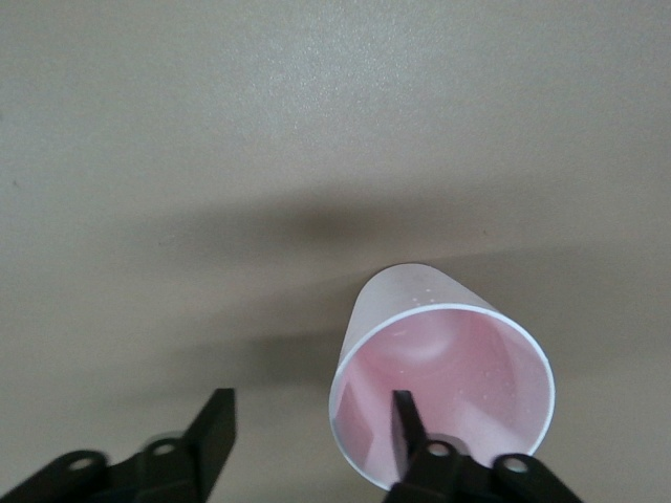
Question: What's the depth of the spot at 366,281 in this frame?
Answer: Estimated at 8.2 inches.

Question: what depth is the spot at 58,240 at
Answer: 8.0 inches.

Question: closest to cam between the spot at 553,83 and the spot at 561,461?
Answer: the spot at 553,83

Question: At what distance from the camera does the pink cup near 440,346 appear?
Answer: Looks like 8.2 inches.

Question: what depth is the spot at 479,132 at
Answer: It's 7.4 inches away.

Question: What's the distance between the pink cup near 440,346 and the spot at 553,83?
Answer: Around 5.3 inches.

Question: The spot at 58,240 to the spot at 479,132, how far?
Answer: That's roughly 8.4 inches.

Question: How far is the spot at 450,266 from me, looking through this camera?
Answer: Close to 8.2 inches.

